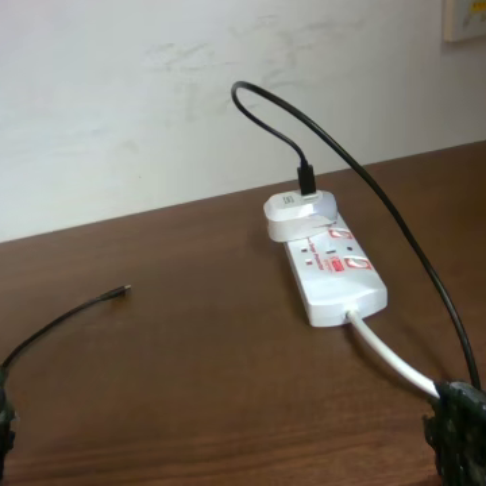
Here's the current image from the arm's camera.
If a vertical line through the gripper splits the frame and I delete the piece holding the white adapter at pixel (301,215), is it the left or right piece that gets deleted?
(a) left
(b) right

b

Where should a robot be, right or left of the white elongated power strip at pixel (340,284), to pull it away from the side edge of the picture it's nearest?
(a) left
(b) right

a

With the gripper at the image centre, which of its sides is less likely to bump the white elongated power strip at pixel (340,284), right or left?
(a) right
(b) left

b

